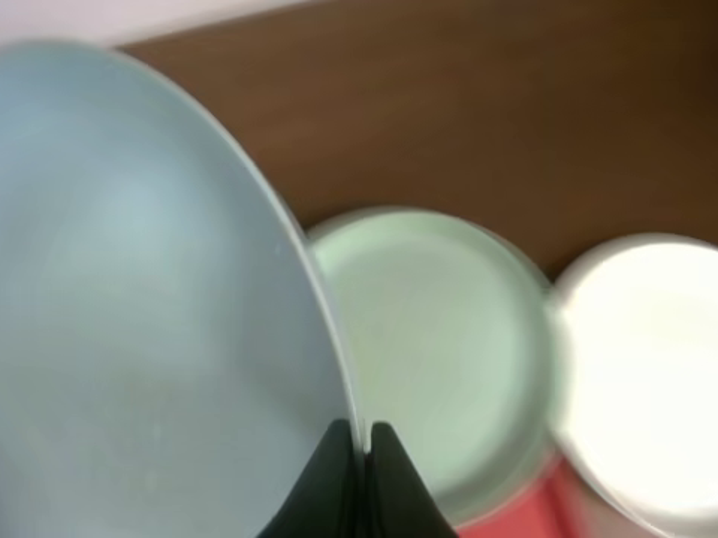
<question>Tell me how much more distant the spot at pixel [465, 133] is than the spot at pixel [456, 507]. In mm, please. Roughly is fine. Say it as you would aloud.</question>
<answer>One hundred ten millimetres</answer>
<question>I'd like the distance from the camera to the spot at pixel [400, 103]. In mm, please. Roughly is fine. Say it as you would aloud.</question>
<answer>Three hundred ninety-one millimetres</answer>
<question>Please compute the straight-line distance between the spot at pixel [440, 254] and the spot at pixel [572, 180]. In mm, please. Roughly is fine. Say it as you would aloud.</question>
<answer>One hundred thirty-three millimetres</answer>
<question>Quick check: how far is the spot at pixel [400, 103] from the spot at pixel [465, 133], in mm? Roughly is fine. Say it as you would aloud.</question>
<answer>Fifty-nine millimetres</answer>
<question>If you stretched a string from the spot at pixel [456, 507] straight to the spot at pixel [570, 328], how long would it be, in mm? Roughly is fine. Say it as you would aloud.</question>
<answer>One hundred thirty-eight millimetres</answer>
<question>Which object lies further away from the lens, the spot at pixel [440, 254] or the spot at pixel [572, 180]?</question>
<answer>The spot at pixel [572, 180]</answer>
